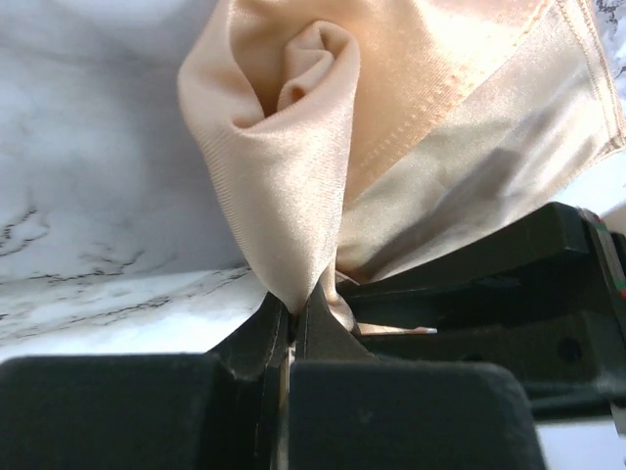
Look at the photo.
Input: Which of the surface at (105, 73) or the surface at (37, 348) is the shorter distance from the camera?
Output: surface at (105, 73)
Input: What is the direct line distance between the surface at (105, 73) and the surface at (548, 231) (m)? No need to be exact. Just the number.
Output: 0.14
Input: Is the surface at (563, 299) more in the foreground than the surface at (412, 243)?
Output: yes
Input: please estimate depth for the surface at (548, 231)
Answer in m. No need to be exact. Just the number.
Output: 0.14
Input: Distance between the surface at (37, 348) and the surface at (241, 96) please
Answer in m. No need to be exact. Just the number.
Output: 0.11
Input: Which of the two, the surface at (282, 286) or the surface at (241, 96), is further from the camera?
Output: surface at (282, 286)
